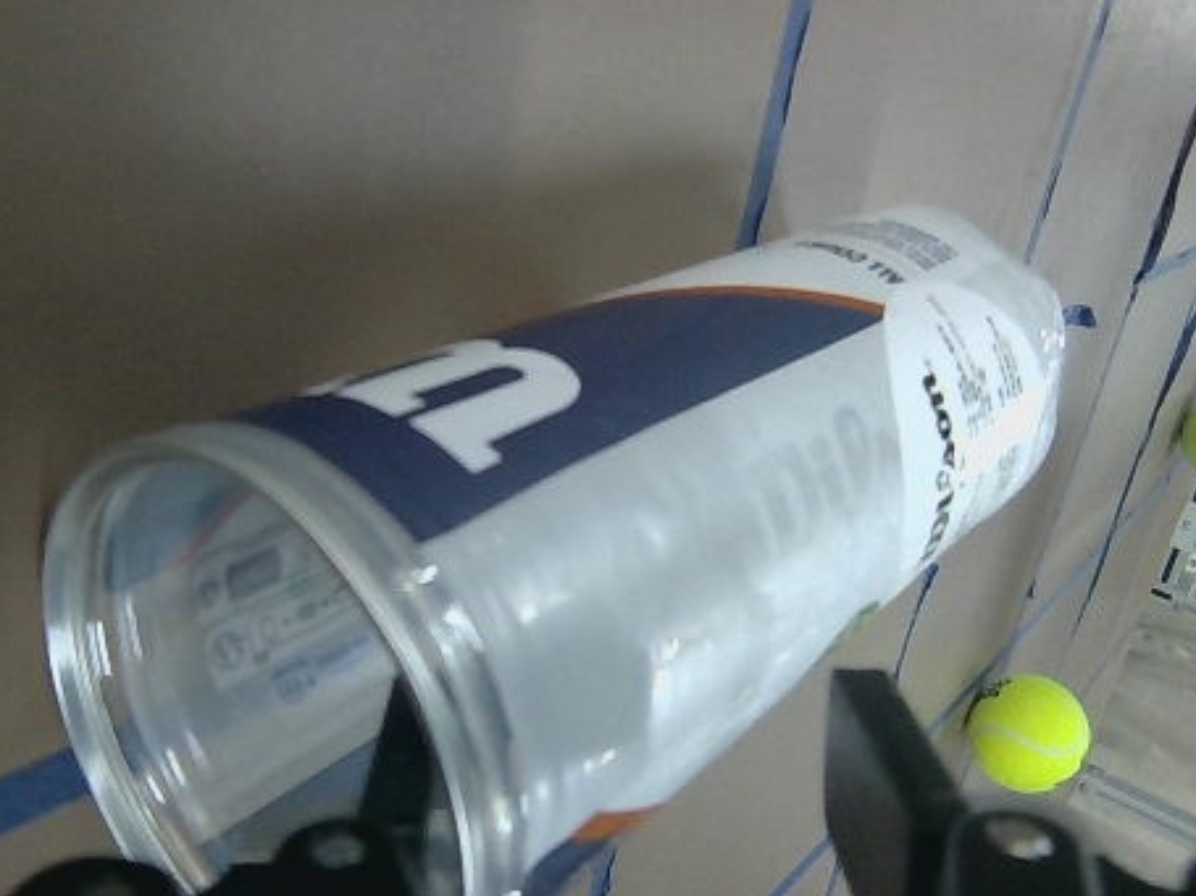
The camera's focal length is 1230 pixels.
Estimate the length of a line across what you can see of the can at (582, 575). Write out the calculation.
Actual span ≈ 6.7 cm
Endpoints: (505, 330), (655, 809)
Span in pixels = √((655 − 505)² + (809 − 330)²) = 502 px
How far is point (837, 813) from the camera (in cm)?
14.9
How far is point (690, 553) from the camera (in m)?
0.156
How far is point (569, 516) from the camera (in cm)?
14.4
